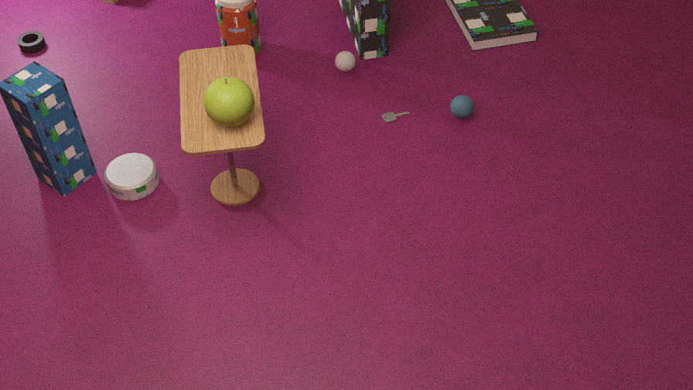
How far is the point at (141,175) from me, looking through this camera?
Its depth is about 1.30 m.

What is the depth value of the ball at (345,61)?
1.49 m.

How far away does the point at (211,75) sit from the point where this was shot?
I'd estimate 1.20 m.

Based on this photo, what's the distance between the ball at (345,61) and the key at (392,116)?
Around 0.15 m, point to point.

Say whether the can at (131,176) is located less than 0.83 m from the camera that shot this.
No.

What's the z-distance of the point at (463,107) from the camera?
The depth is 1.40 m.

Now determine: the point at (67,129) or the point at (351,53), which is farther from the camera?
I think the point at (351,53).

What's the depth of the key at (392,116) in this frame?
Looks like 1.43 m.

